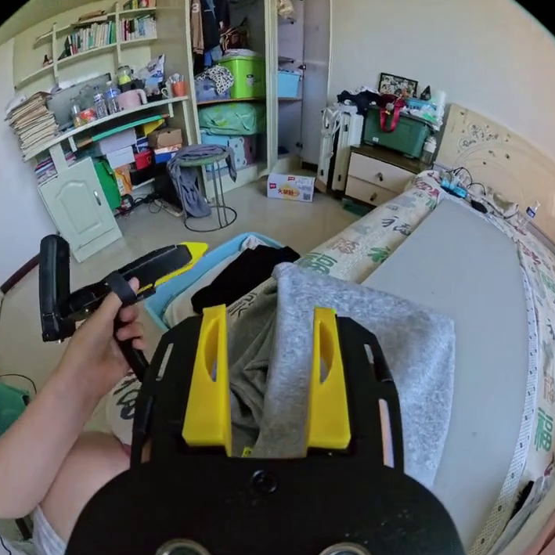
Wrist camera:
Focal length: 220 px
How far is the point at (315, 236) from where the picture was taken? 1.70 m
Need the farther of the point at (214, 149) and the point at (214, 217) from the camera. The point at (214, 217)
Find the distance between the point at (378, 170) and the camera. 1.65 m
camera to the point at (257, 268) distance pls 0.81 m
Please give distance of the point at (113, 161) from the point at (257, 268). 1.94 m
